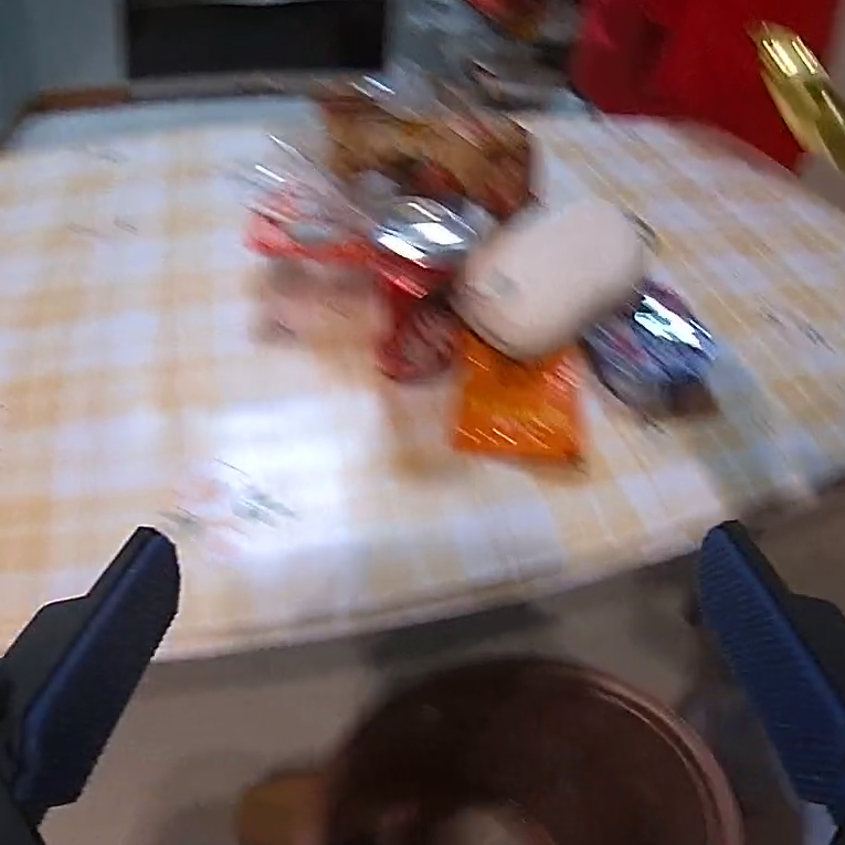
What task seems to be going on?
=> Possibly clearing items off a table
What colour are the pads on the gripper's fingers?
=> Dark blue
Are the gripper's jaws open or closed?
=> Open
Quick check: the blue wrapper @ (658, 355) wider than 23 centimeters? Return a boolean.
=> false
